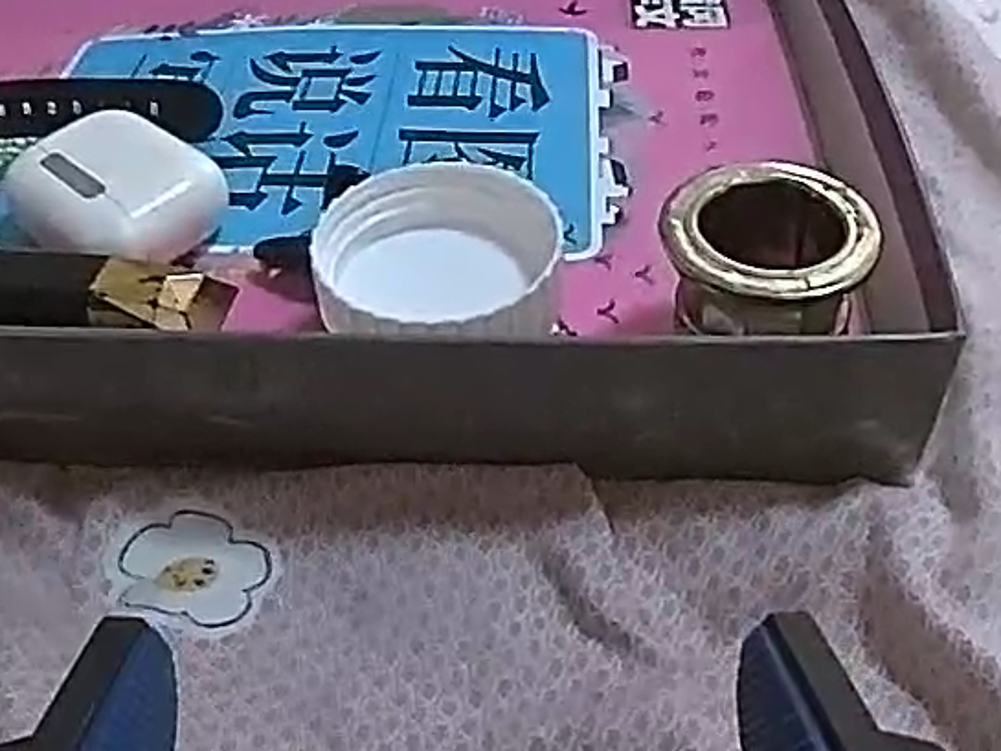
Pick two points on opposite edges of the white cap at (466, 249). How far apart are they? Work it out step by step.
True size ≈ 5.1 cm
Edge pixels: (311, 246), (562, 252)
Size in the image = √((562 - 311)² + (252 - 246)²) = 251 px
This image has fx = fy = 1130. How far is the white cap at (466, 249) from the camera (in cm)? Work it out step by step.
Distance from the camera = focal length × true size / size in the image = 1130 × 5.1 / 251 = 23.0 cm
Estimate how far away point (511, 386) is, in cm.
20.7
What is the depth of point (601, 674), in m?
0.196
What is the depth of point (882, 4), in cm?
35.6
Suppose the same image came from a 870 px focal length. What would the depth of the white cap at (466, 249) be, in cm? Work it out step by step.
Distance from the camera = focal length × true size / size in the image = 870 × 5.1 / 251 = 17.7 cm
